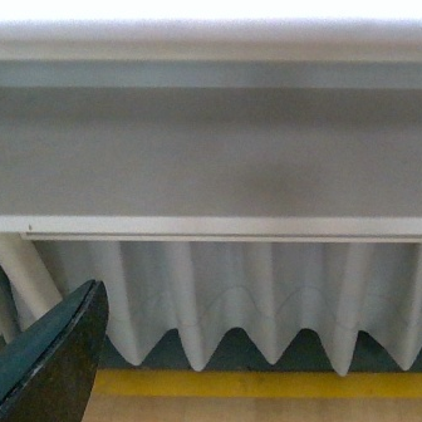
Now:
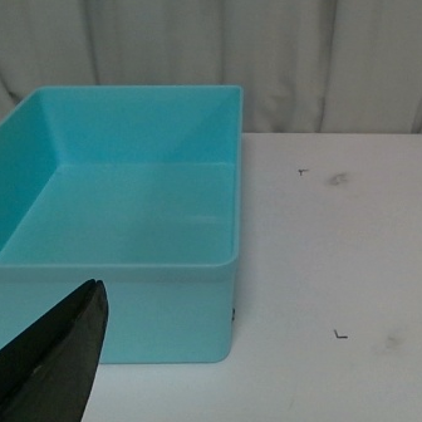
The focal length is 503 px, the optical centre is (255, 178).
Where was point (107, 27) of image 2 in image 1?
hidden
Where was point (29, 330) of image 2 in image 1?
on the gripper
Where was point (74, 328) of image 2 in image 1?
on the gripper
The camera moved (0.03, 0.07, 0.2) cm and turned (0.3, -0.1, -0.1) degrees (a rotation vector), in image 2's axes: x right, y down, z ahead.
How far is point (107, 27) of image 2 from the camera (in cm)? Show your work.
Same point in image 1: hidden, so can't triangulate
Estimated depth ≈ 61.6 cm
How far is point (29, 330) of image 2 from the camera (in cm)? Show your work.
Same point in image 1: it moves with the camera, so can't triangulate
Estimated depth ≈ 8.0 cm
